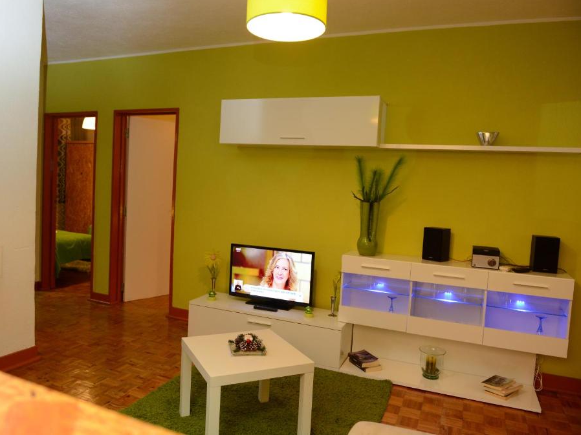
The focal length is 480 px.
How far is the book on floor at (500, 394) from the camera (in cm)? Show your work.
Edges: (484, 390), (521, 389)
True size: about 25.6 cm
Apparent size = sqrt((521 - 484)^2 + (390 - 389)^2) = 37 px
Distance = focal length * true size / apparent size = 480 * 25.6 / 37 = 332.1 cm
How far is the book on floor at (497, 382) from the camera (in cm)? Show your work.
Edges: (481, 382), (514, 380)
True size: about 23.1 cm
Apparent size = sqrt((514 - 481)^2 + (382 - 380)^2) = 33 px
Distance = focal length * true size / apparent size = 480 * 23.1 / 33 = 336.0 cm
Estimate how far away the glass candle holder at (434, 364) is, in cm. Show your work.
Edges: (431, 345), (431, 379)
True size: about 25.6 cm
Apparent size = 379 - 345 = 34 px
Distance = focal length * true size / apparent size = 480 * 25.6 / 34 = 361.4 cm
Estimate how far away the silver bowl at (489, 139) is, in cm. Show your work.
Edges: (477, 134), (498, 134)
True size: about 15.8 cm
Apparent size = 498 - 477 = 21 px
Distance = focal length * true size / apparent size = 480 * 15.8 / 21 = 361.1 cm
